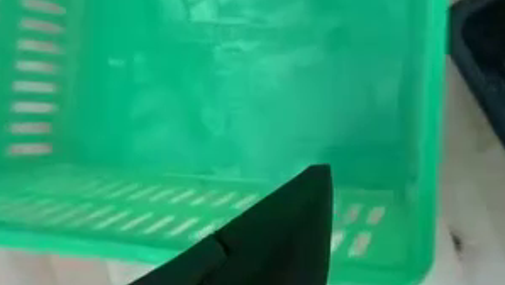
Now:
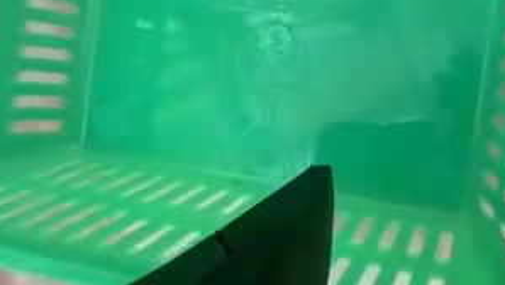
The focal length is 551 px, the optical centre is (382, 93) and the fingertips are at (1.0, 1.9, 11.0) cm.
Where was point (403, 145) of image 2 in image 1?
[342, 143]
